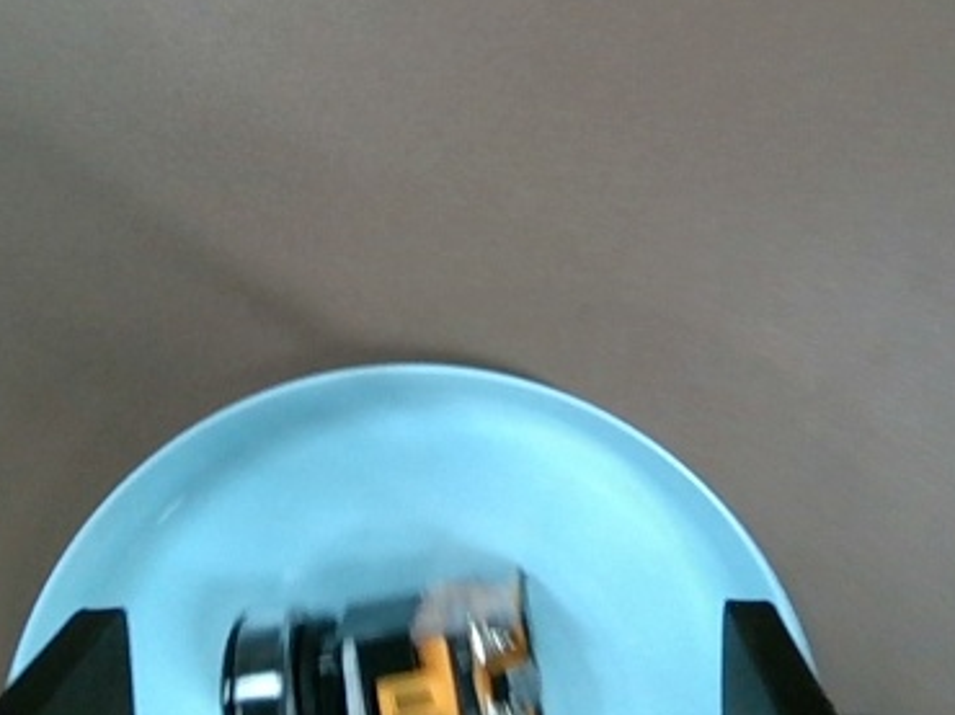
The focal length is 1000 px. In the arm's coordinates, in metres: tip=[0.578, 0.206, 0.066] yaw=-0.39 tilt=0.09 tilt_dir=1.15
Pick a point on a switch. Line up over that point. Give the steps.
Switch: pixel (396, 693)
Spot straight below the gripper: (453, 505)
Error right in the image ≈ -0.011 m
Error up in the image ≈ -0.031 m
Image right, in the arm's axes = (cos(yaw), sin(yaw)) = (cos(-0.39), sin(-0.39)) = (0.925, -0.380)
Image up, in the arm's axes = (-sin(yaw), cos(yaw)) = (0.380, 0.925)
Move = error right * image right + error up * image up = -0.011 * (0.925, -0.380) + (-0.031) * (0.380, 0.925) = (-0.022, -0.024) m
Goal = tip + move = (0.578, 0.206) + (-0.022, -0.024) = (0.556, 0.182) m
Length of the move = sqrt((-0.022)^2 + (-0.024)^2) = 0.033 m
Lined up before the move (within 0.02 m)? 0.033 >= 0.02, so no
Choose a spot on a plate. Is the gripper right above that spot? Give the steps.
Plate: pixel (434, 465)
Spot straight below the gripper: (453, 505)
Error right in the image ≈ -0.005 m
Error up in the image ≈ 0.010 m
Image right, in the arm's axes = (cos(yaw), sin(yaw)) = (cos(-0.39), sin(-0.39)) = (0.925, -0.380)
Image up, in the arm's axes = (-sin(yaw), cos(yaw)) = (0.380, 0.925)
Move = error right * image right + error up * image up = -0.005 * (0.925, -0.380) + 0.010 * (0.380, 0.925) = (-0.001, 0.011) m
Goal = tip + move = (0.578, 0.206) + (-0.001, 0.011) = (0.577, 0.217) m
Length of the move = sqrt((-0.001)^2 + 0.011^2) = 0.011 m
Lined up (within 0.02 m)? 0.011 < 0.02, so yes
